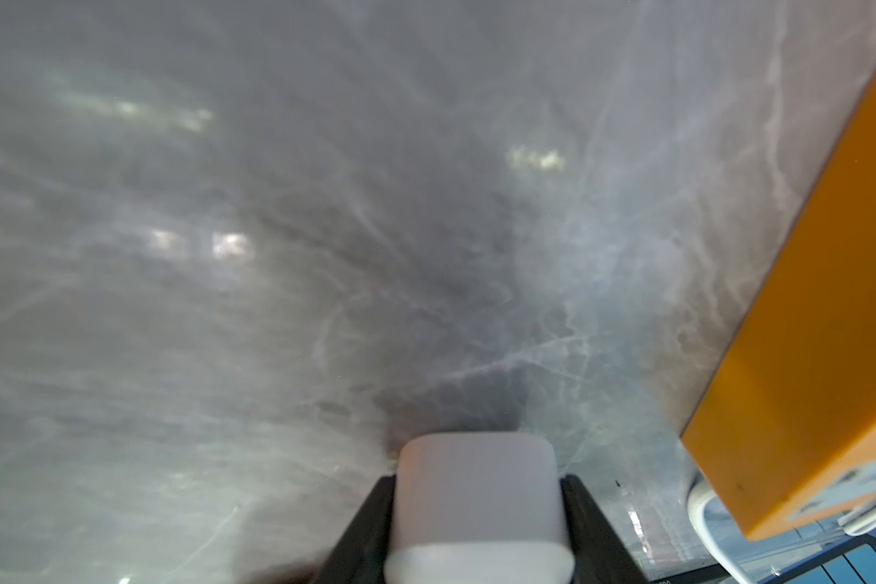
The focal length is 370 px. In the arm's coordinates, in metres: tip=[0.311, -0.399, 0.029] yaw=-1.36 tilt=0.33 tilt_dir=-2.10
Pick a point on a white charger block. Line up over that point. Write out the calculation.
White charger block: pixel (477, 476)
Spot straight below the gripper: (481, 495)
Offset right in the picture ≈ -0.002 m
Offset up in the picture ≈ 0.016 m
Picture right, in the arm's axes = (cos(yaw), sin(yaw)) = (cos(-1.36), sin(-1.36)) = (0.209, -0.978)
Picture up, in the arm's axes = (-sin(yaw), cos(yaw)) = (0.978, 0.209)
Move = offset right × picture right + offset up × picture up = -0.002 × (0.209, -0.978) + 0.016 × (0.978, 0.209) = (0.015, 0.005) m
Goal = tip + move = (0.311, -0.399) + (0.015, 0.005) = (0.326, -0.394) m
Length of the move = √(0.015² + 0.005²) = 0.016 m
Lined up to begin with (within 0.02 m)? 0.016 < 0.02, so yes
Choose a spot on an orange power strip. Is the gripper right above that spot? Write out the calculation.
Orange power strip: pixel (850, 304)
Spot straight below the gripper: (481, 495)
Offset right in the picture ≈ 0.069 m
Offset up in the picture ≈ 0.053 m
Picture right, in the arm's axes = (cos(yaw), sin(yaw)) = (cos(-1.36), sin(-1.36)) = (0.209, -0.978)
Picture up, in the arm's axes = (-sin(yaw), cos(yaw)) = (0.978, 0.209)
Move = offset right × picture right + offset up × picture up = 0.069 × (0.209, -0.978) + 0.053 × (0.978, 0.209) = (0.066, -0.056) m
Goal = tip + move = (0.311, -0.399) + (0.066, -0.056) = (0.377, -0.455) m
Length of the move = √(0.066² + (-0.056)²) = 0.087 m
Lined up (within 0.02 m)? 0.087 ≥ 0.02, so no
